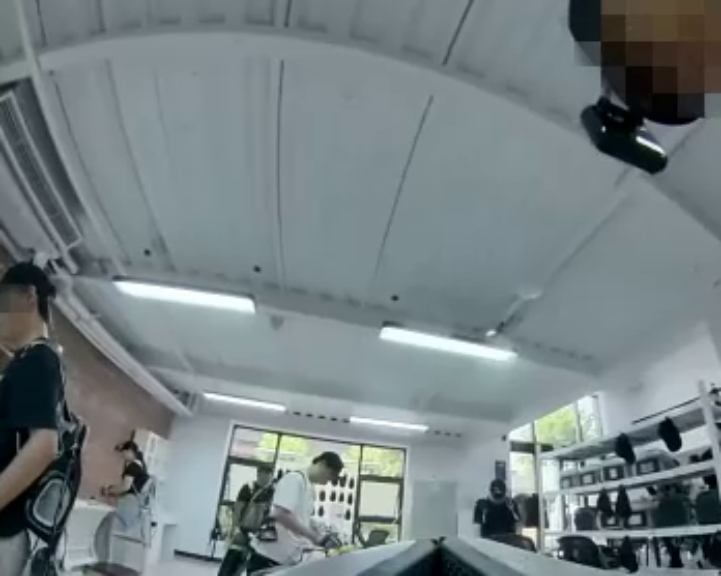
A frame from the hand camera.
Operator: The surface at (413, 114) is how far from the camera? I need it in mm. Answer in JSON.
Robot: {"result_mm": 1626}
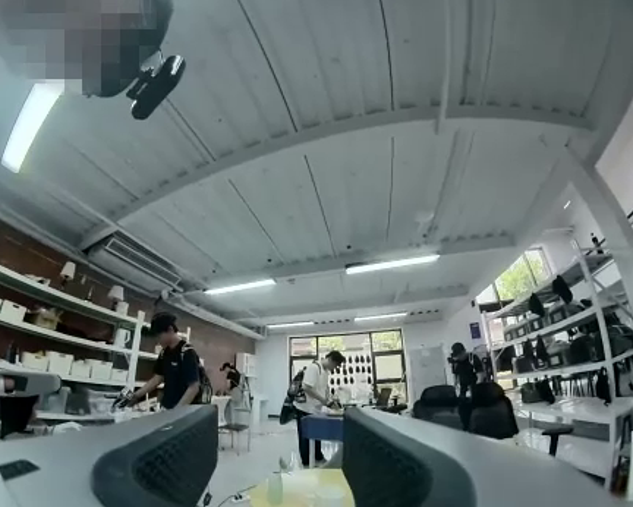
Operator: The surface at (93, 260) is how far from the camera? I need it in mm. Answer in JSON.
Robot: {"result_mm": 2269}
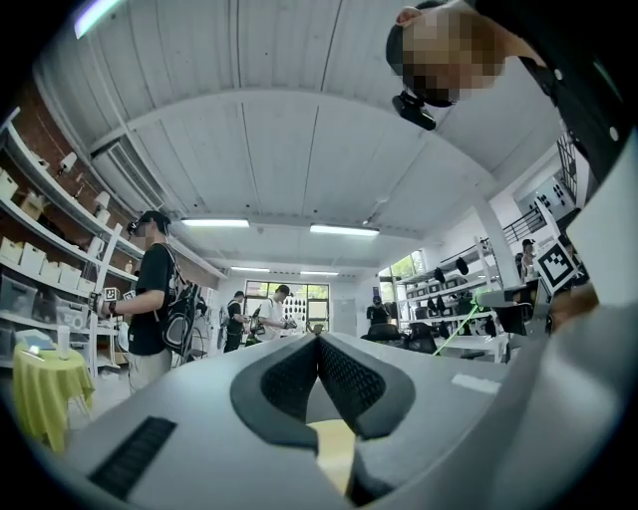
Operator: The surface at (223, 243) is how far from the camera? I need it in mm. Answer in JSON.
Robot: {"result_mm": 3719}
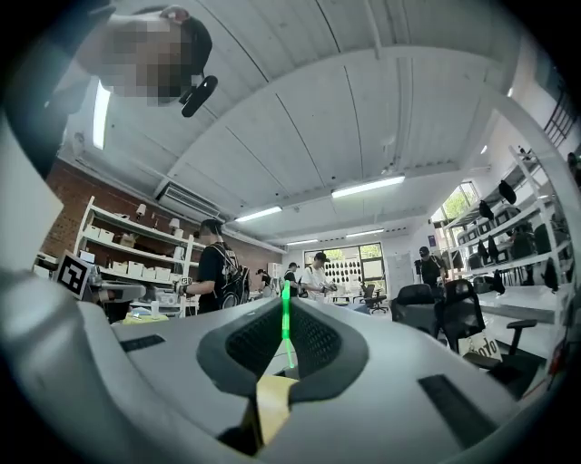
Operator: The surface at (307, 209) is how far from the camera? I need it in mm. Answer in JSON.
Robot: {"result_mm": 3550}
